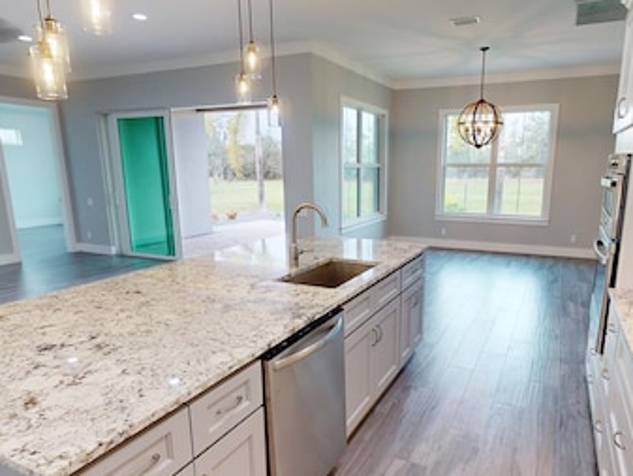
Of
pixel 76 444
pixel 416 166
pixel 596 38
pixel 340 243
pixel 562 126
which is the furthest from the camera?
pixel 416 166

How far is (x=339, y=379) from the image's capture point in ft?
6.55

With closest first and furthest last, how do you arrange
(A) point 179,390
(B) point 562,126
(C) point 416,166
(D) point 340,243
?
(A) point 179,390 → (D) point 340,243 → (B) point 562,126 → (C) point 416,166

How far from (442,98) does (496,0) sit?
3.55 m

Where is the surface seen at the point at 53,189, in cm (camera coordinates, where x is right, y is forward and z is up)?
(-597, 1109, 108)

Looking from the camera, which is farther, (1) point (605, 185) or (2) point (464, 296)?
(2) point (464, 296)

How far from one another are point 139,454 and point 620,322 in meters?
1.70

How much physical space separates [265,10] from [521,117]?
14.6 feet

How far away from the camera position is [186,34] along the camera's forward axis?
16.1 feet

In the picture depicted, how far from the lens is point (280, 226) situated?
1025 cm

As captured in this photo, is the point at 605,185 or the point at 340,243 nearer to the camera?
the point at 605,185

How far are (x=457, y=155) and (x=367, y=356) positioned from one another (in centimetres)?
562

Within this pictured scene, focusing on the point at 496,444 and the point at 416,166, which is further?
the point at 416,166

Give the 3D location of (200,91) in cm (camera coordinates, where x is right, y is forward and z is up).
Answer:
(-143, 600, 184)

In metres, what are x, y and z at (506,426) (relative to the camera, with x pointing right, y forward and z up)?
(1.10, 2.45, -1.09)

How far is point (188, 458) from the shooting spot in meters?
1.26

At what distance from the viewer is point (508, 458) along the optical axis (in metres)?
2.18

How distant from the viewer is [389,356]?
2.77m

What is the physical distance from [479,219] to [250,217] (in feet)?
19.7

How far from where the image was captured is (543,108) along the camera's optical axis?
21.3 ft

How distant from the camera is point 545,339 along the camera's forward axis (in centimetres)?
358

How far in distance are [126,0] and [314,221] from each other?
2.80 metres

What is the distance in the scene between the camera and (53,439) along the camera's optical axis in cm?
101
